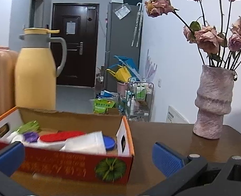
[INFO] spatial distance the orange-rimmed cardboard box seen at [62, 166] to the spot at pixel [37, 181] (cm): 6
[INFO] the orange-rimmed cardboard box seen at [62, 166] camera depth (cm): 34
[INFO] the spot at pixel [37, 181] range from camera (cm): 33
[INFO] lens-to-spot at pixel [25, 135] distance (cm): 45
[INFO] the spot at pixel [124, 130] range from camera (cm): 49
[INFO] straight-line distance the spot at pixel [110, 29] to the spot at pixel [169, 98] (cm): 179
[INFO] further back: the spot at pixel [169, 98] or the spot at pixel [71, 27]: spot at pixel [71, 27]
